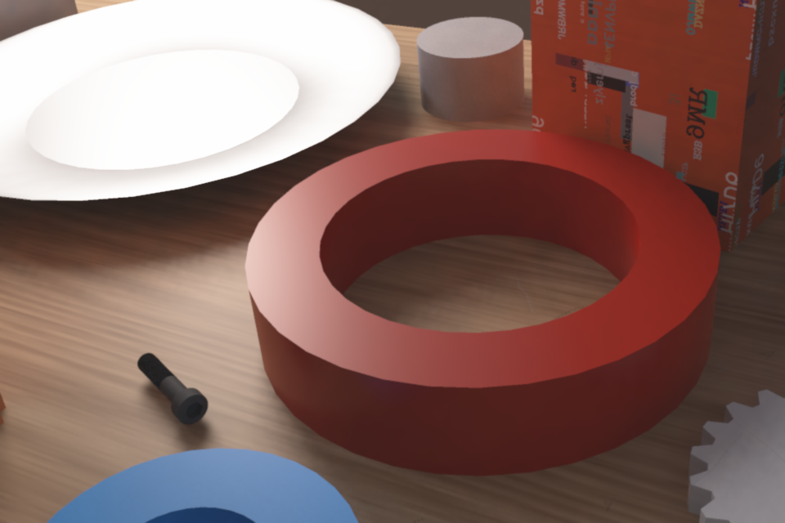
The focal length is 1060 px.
- From this vantage point, how far off is the cylinder at pixel column 471, row 69 (centimetres)? Spell it out.
- Thirty-five centimetres
- Find the depth of the bolt at pixel column 174, row 390. Use centimetres. Spell it out.
- Twenty-four centimetres
- So how far away from us is the plate at pixel column 181, row 92 in this picture (centimetres)? Spell it out.
- Thirty-nine centimetres
- What's the distance from my viewpoint to the point at column 296, row 422 (centimetres)? Spell it out.
- Twenty-four centimetres
